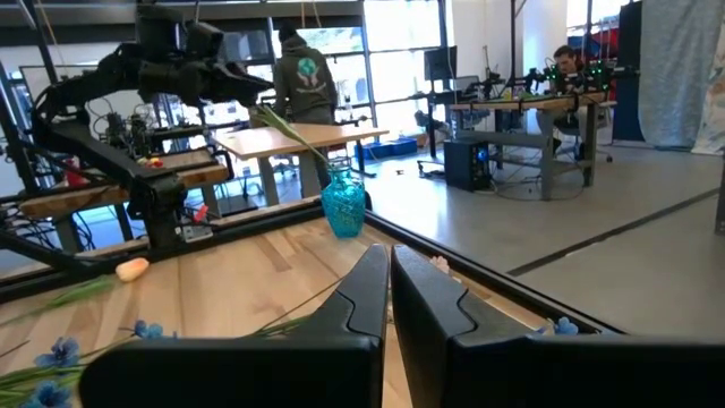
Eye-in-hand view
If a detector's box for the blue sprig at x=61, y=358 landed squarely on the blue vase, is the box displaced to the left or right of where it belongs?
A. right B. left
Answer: A
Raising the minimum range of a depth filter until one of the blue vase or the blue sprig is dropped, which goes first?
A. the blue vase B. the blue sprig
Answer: B
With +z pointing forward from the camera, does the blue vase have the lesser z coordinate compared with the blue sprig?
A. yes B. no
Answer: B
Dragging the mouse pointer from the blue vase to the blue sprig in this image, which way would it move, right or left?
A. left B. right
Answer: A
